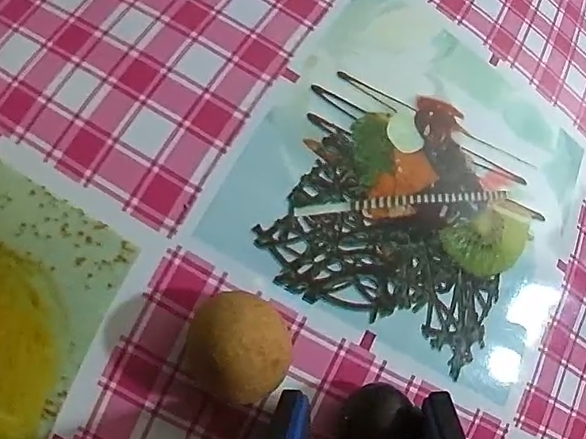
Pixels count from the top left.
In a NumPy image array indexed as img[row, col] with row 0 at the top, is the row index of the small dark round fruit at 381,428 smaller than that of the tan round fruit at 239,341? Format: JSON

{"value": "no"}

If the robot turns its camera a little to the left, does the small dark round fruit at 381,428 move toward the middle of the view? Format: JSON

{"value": "no"}

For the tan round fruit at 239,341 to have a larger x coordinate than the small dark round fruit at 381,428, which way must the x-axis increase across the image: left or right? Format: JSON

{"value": "left"}

